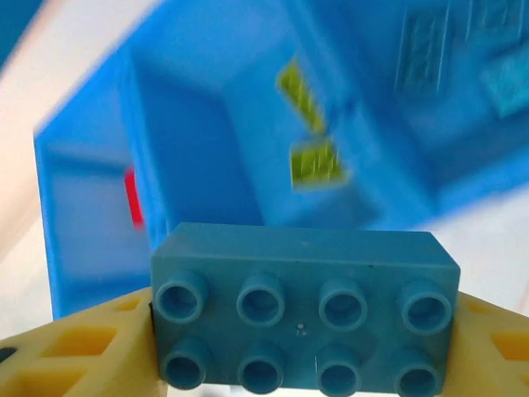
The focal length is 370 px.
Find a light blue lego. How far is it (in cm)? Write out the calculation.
Location: (341, 313)
Opposite edges: (153, 306), (451, 318)
Span in pixels = √((451 - 153)² + (318 - 306)²) = 298 px
Real span ≈ 6.0 cm
Distance from the camera = focal length × real span / span in pixels = 370 × 6.0 / 298 = 7.4 cm
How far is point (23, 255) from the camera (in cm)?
59.5
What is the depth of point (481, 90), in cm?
25.3
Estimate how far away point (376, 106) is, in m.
0.210
